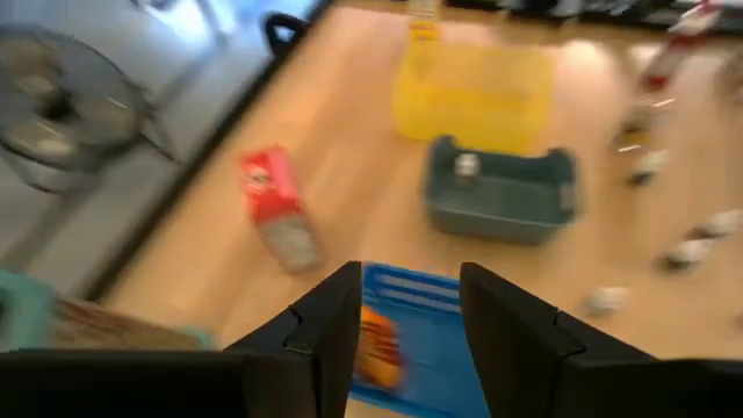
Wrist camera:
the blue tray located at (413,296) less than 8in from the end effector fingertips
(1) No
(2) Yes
(1)

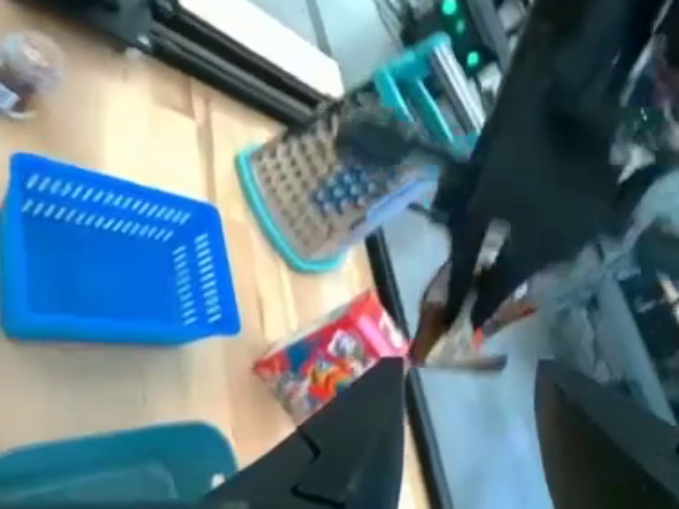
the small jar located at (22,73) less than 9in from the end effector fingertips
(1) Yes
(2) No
(2)

